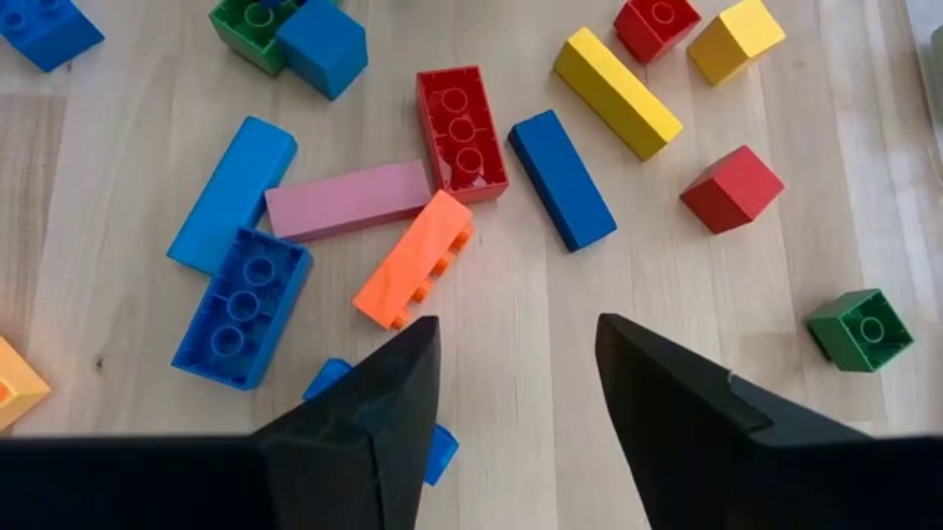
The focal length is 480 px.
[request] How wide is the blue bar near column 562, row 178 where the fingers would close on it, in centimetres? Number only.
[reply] 2.8
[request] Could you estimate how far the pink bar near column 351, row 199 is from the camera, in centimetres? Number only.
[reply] 22.5
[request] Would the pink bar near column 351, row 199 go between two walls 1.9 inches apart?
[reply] Yes
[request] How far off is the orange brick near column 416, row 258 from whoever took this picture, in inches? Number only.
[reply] 8.1
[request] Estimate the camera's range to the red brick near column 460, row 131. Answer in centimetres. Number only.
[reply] 23.5
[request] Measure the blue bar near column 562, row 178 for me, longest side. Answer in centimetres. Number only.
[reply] 7.2
